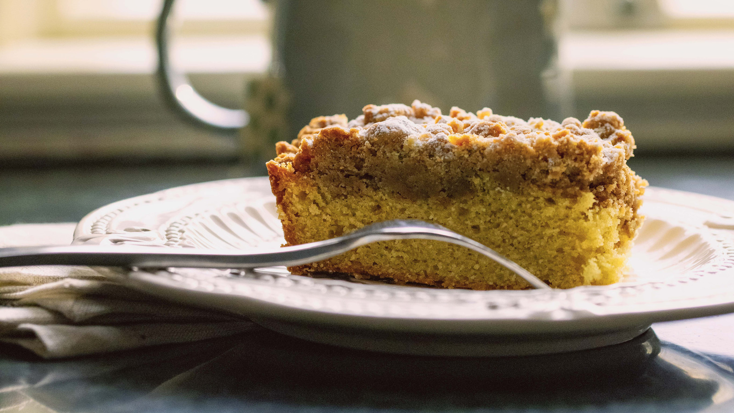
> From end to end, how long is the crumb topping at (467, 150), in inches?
3.3
